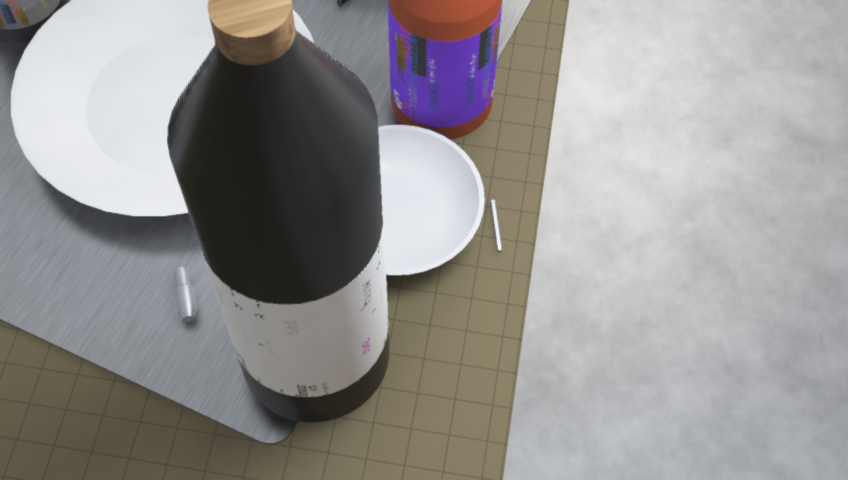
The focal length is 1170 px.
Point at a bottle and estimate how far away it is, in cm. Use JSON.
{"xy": [287, 209], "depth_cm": 46.3}
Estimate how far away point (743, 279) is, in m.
1.49
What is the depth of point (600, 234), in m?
1.52
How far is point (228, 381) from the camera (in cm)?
68.0
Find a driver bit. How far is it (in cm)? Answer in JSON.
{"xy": [496, 226], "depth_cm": 73.0}
